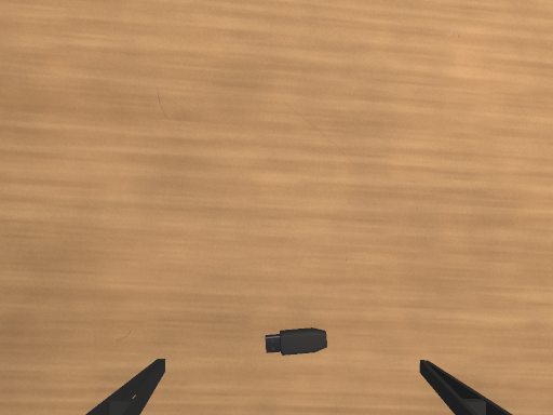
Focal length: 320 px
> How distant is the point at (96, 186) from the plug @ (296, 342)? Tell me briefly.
Around 11.7 centimetres, point to point.
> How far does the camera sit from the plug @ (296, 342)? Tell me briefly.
14.9 centimetres, roughly.
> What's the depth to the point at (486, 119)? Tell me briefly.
Roughly 16.1 centimetres from the viewpoint.
